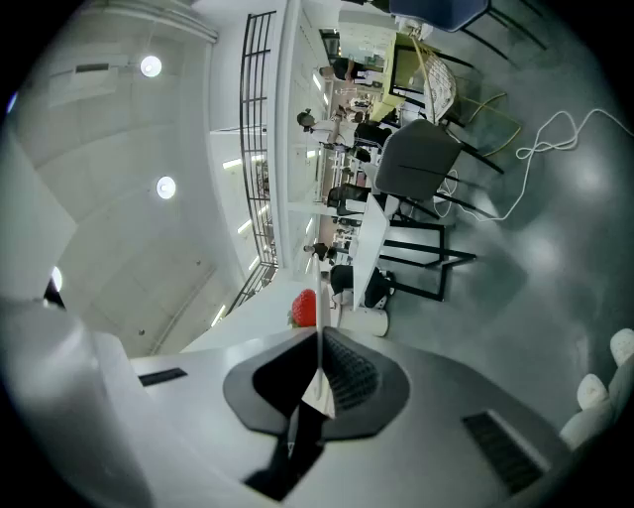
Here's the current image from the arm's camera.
What depth does the camera see pixel (434, 214) at?
1.27 m
Distance from camera: which is greater, pixel (206, 237) or pixel (442, 294)?
Pixel (206, 237)
Is pixel (193, 263) located more distant from the camera compared to pixel (342, 271)? True or false?
True
Is pixel (380, 138) further away from the camera than pixel (235, 243)? True or false?
False
